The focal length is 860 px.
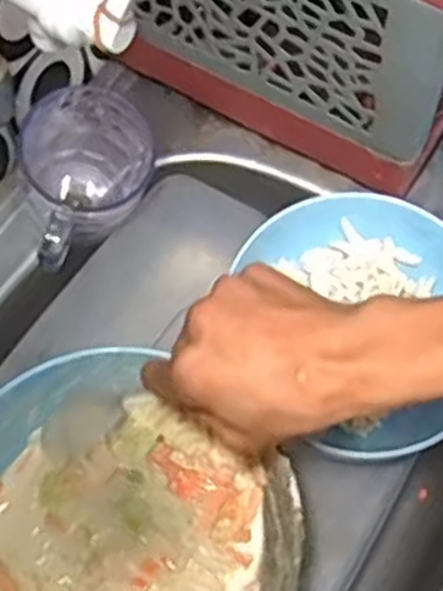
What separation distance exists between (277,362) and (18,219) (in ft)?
1.20

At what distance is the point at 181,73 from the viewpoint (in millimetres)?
693

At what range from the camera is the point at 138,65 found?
28.47 inches

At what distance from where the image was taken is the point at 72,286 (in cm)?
65.6

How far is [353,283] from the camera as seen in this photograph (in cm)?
59.3

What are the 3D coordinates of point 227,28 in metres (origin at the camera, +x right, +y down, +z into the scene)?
(0.004, -0.195, 0.608)

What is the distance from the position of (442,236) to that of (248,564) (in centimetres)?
24.3

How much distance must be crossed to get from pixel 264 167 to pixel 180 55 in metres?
0.12

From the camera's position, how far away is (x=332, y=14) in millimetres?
536

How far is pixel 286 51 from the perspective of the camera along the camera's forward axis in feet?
1.95

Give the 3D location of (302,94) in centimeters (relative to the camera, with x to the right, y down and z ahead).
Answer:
(6.0, -14.9, 62.3)

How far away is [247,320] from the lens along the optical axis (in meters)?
0.41

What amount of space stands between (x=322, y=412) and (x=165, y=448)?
16.9cm

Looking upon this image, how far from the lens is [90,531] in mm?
533

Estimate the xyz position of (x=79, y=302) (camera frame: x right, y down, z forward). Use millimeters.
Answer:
(-105, 4, 646)

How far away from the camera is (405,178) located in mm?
659

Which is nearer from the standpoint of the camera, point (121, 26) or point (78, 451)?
point (121, 26)

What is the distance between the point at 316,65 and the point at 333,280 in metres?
0.15
